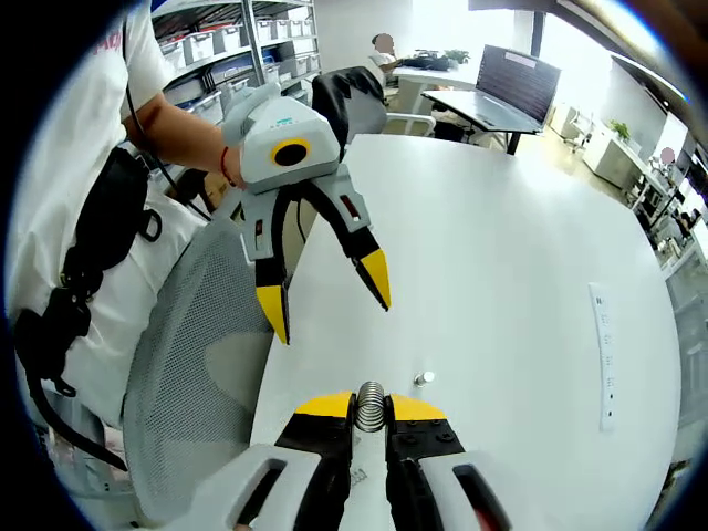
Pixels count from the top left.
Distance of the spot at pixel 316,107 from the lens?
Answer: Approximately 76.8 cm.
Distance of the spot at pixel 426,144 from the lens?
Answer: Approximately 55.6 cm.
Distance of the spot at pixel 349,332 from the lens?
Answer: Approximately 31.5 cm.
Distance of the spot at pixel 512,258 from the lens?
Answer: Approximately 35.8 cm.
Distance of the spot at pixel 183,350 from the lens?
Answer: Approximately 22.8 cm.
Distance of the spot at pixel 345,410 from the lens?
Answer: Approximately 8.4 cm.
